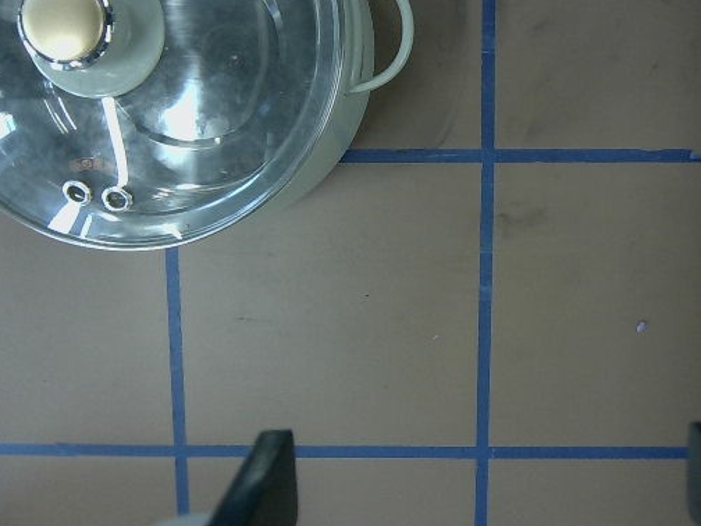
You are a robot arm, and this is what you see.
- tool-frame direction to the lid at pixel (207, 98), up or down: Up
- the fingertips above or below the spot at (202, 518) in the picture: Above
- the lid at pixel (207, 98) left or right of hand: Left
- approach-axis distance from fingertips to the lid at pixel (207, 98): 9.3 inches
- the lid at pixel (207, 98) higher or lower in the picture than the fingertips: Higher
